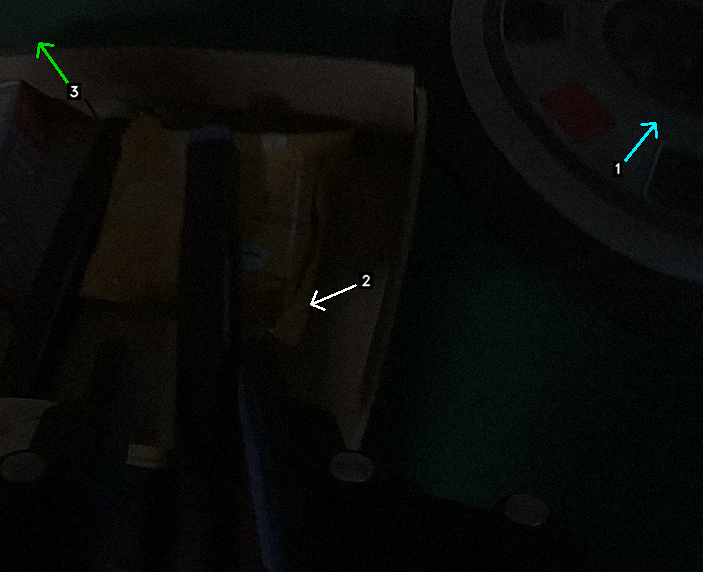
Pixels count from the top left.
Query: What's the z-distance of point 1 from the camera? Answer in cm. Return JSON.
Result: {"value_cm": 18.7}
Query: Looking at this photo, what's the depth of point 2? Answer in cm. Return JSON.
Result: {"value_cm": 17.2}
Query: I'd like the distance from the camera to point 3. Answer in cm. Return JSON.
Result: {"value_cm": 24.4}
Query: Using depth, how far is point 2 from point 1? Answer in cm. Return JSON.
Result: {"value_cm": 14.1}
